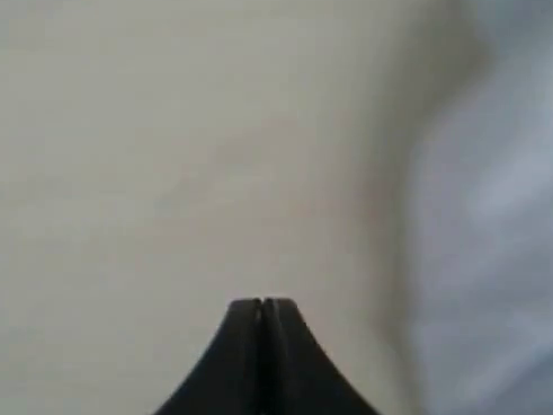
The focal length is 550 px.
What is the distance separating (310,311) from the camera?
0.713ft

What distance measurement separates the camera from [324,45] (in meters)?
0.207

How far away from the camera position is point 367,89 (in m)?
0.208

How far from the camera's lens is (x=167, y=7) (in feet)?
0.684

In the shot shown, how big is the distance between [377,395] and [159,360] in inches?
3.41

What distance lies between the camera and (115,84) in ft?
0.693

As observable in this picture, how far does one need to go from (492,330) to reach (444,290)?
24 millimetres

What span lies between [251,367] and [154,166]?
5.42 inches

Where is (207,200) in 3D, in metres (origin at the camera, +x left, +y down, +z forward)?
(0.027, -0.003, 0.214)

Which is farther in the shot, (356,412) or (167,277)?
(167,277)

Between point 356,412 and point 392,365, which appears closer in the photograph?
point 356,412

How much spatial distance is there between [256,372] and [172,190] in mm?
133

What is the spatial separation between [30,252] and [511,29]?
0.656 feet

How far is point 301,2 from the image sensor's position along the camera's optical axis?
0.676 ft

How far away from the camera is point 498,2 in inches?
8.01

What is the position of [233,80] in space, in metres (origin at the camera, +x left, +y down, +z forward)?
(0.016, -0.048, 0.209)

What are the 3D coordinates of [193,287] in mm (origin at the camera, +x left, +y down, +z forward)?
(33, 31, 217)

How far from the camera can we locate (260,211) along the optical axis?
0.701 feet

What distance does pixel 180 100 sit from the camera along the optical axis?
211 millimetres

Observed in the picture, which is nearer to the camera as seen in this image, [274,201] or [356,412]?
[356,412]

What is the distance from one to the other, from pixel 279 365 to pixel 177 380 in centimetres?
14.5
